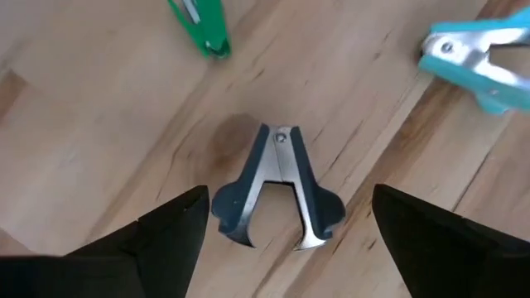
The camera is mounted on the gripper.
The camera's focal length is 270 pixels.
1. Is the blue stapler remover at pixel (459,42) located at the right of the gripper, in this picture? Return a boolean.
true
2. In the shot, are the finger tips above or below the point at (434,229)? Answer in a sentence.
The finger tips appear above the point at (434,229) in the shot.
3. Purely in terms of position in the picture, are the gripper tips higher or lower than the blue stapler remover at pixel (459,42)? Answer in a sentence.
The gripper tips are lower in the picture.
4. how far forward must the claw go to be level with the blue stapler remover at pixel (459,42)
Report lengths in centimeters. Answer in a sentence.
Along where the gripper points, the separation between its tips and the blue stapler remover at pixel (459,42) is 4.6 centimeters.
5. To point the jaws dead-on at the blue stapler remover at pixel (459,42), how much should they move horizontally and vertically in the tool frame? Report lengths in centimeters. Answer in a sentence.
The sideways and vertical offset from the gripper's axis to the blue stapler remover at pixel (459,42) is 8.3 centimeters to the right and 5.9 centimeters up.
